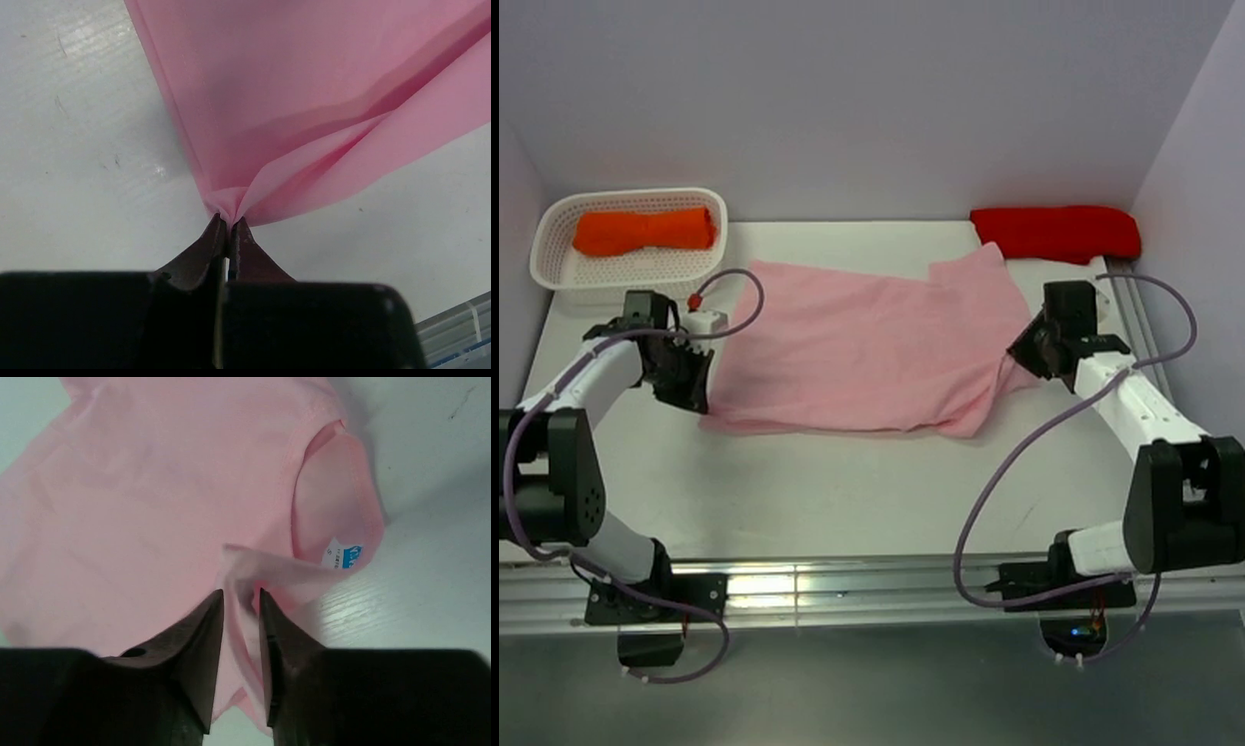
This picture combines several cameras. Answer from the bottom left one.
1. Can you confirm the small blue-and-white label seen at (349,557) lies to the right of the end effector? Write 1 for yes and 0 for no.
1
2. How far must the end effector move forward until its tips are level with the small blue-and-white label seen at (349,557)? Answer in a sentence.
The axial distance from the jaws to the small blue-and-white label seen at (349,557) is 0.053 meters.
